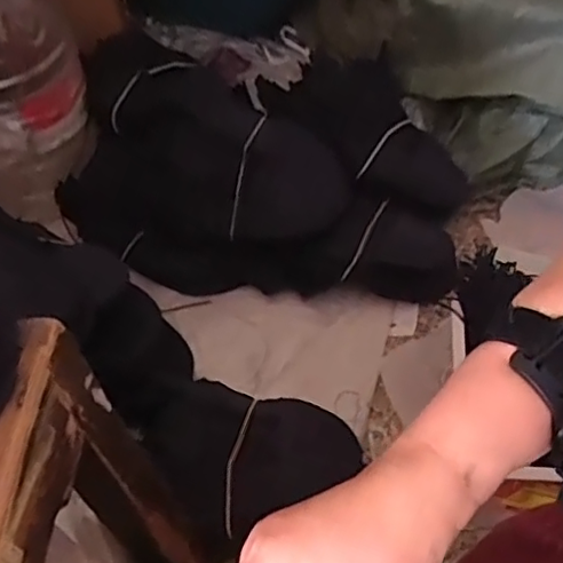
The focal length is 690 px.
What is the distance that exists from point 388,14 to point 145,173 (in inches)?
20.10

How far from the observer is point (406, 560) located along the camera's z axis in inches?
10.27

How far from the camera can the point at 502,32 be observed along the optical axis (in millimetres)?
1070

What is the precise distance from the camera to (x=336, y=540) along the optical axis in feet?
0.849

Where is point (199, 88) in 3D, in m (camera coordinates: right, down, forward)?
(-0.117, -0.277, 1.090)

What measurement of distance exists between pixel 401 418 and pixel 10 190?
68.5 cm

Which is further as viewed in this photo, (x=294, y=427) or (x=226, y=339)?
(x=226, y=339)

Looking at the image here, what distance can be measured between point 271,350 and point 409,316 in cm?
20.6

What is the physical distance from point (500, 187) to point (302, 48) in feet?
1.533

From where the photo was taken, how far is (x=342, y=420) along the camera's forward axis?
0.862 meters

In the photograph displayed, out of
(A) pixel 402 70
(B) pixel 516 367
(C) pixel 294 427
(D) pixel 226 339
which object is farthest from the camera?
(A) pixel 402 70

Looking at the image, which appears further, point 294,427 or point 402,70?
point 402,70

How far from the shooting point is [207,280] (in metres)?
1.047

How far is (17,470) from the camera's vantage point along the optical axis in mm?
374

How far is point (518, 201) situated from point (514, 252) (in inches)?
2.95

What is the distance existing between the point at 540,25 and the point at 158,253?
65.2cm

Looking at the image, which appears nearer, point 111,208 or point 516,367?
point 516,367

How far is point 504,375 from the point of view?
29.4cm

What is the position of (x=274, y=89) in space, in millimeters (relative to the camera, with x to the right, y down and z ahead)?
(-8, -278, 1092)

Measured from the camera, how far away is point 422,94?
1145 millimetres

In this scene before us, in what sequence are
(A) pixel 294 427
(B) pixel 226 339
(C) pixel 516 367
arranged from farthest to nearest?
(B) pixel 226 339 > (A) pixel 294 427 > (C) pixel 516 367

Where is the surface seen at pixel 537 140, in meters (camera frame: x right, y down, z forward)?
(0.388, -0.207, 1.068)

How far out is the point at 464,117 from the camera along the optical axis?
1.121 meters
